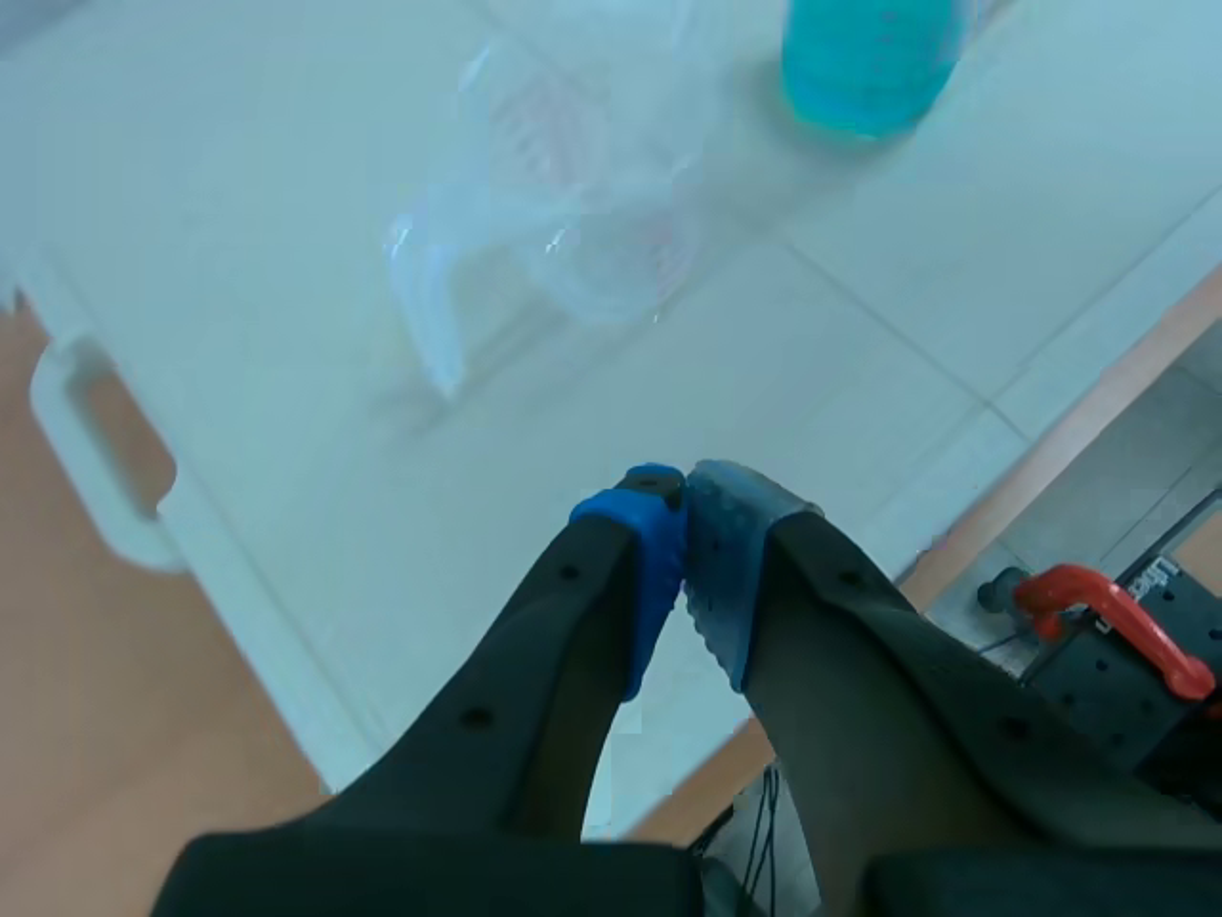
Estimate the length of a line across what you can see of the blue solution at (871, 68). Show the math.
True size: about 7.2 cm
Edge pixels: (781, 68), (951, 68)
Size in pixels = 951 - 781 = 170 px
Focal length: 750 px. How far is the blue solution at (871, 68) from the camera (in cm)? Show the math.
Depth = focal length * true size / size in pixels = 750 * 7.2 / 170 = 31.8 cm
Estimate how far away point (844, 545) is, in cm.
10.0
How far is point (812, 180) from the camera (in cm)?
32.6
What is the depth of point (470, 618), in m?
0.270
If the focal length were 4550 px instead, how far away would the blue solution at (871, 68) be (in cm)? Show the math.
Depth = focal length * true size / size in pixels = 4550 * 7.2 / 170 = 192.7 cm
